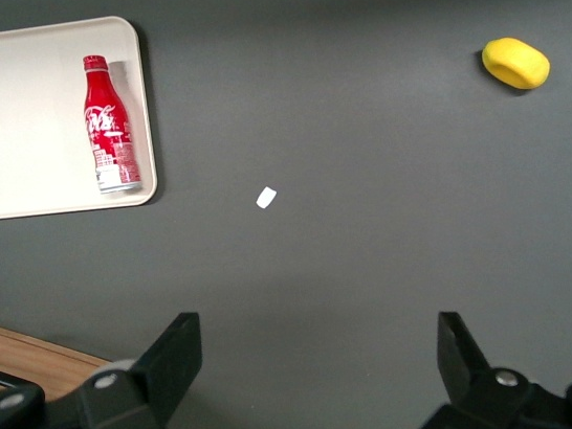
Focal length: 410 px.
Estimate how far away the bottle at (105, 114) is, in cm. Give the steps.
True size ≈ 18.6 cm
Opposite edges: (94, 55), (121, 190)
Size in pixels = sqrt((121 - 94)^2 + (190 - 55)^2) = 138 px
Depth = focal length * true size / size in pixels = 410 * 18.6 / 138 = 55.3 cm
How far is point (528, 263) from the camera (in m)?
0.548
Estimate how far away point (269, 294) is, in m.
0.576
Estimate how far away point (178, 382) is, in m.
0.122
